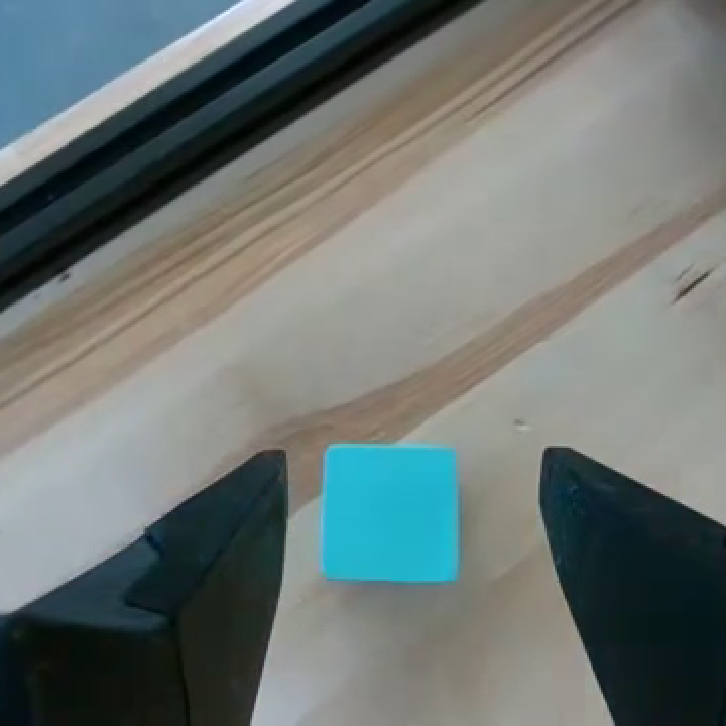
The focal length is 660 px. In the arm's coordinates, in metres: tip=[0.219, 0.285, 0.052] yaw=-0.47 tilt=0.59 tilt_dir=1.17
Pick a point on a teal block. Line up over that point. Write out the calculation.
Teal block: at (388, 535)
Spot straight below the gripper: (418, 493)
Error right in the picture ≈ -0.007 m
Error up in the picture ≈ -0.009 m
Picture right, in the arm's axes = (cos(yaw), sin(yaw)) = (cos(-0.47), sin(-0.47)) = (0.892, -0.453)
Picture up, in the arm's axes = (-sin(yaw), cos(yaw)) = (0.453, 0.892)
Move = error right × picture right + error up × picture up = -0.007 × (0.892, -0.453) + (-0.009) × (0.453, 0.892) = (-0.010, -0.005) m
Target = tip + move = (0.219, 0.285) + (-0.010, -0.005) = (0.209, 0.280) m
Length of the move = √((-0.010)² + (-0.005)²) = 0.011 m
Already lined up (within 0.02 m)? 0.011 < 0.02, so yes
